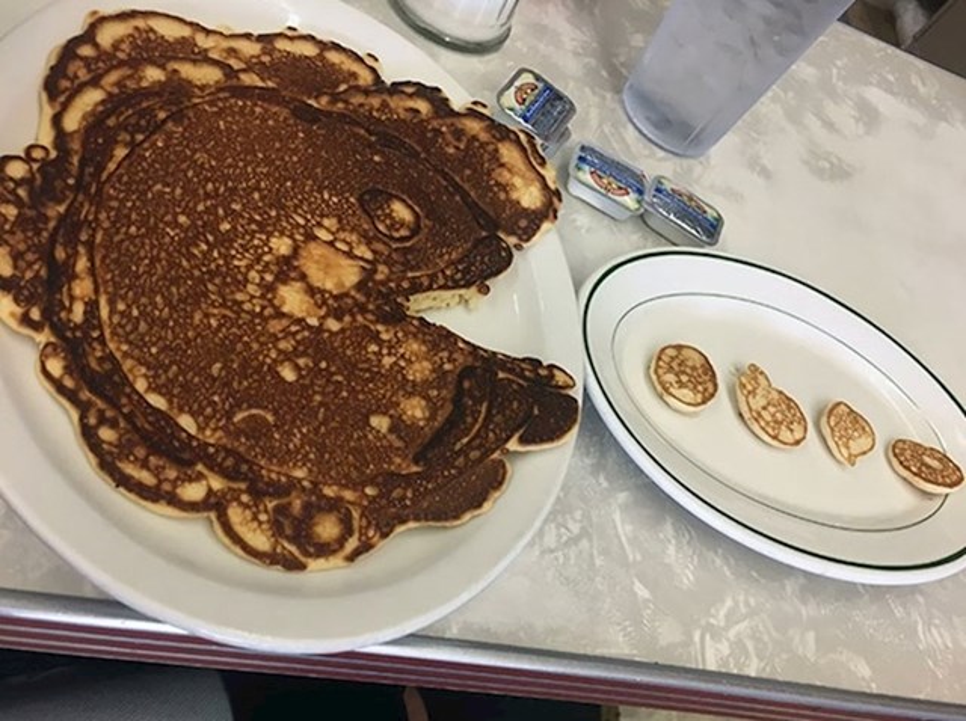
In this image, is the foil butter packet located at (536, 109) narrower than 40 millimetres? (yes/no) Yes
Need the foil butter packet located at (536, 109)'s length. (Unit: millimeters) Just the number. 42
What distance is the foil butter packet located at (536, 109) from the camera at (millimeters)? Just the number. 808
